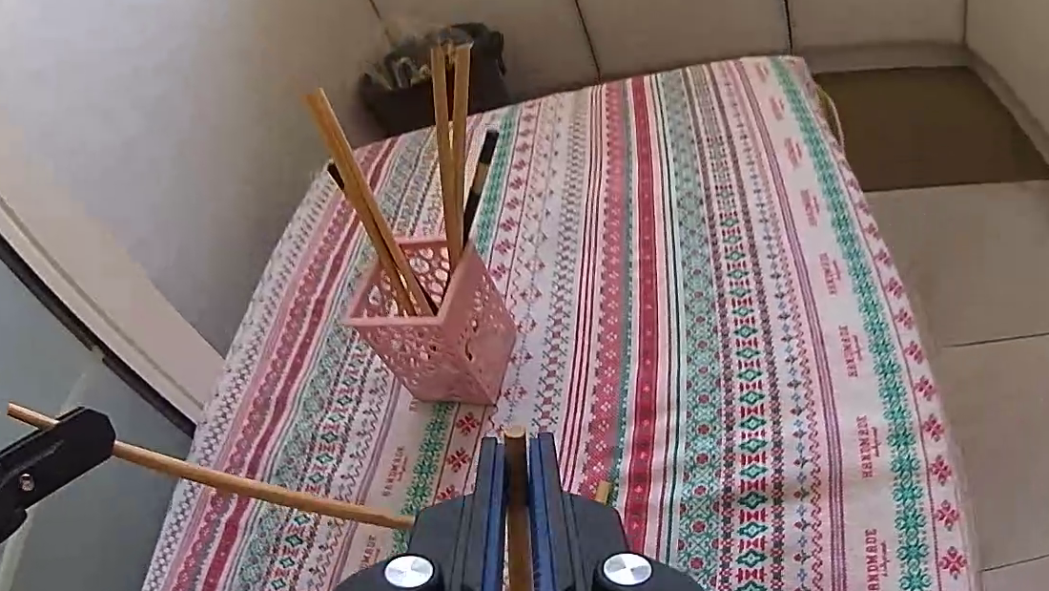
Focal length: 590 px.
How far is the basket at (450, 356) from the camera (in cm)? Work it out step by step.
Actual size ≈ 9.2 cm
Edge pixels: (392, 371), (490, 280)
Size in the image = √((490 - 392)² + (371 - 280)²) = 134 px
Depth = focal length × actual size / size in the image = 590 × 9.2 / 134 = 40.5 cm
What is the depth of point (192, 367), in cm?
50.9
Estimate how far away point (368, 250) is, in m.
0.579
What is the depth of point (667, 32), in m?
1.025
